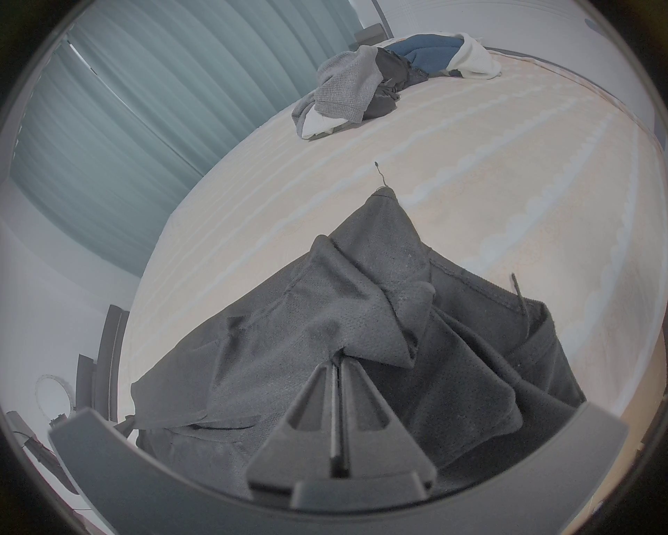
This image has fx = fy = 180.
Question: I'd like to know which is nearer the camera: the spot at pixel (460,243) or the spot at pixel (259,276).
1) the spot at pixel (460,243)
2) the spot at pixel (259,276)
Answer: 1) the spot at pixel (460,243)

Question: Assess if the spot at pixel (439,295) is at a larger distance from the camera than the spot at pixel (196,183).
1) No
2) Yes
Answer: 1) No

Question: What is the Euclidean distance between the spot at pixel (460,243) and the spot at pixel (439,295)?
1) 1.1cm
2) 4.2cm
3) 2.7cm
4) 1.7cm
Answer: 2) 4.2cm

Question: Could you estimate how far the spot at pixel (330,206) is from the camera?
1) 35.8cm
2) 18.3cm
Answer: 2) 18.3cm

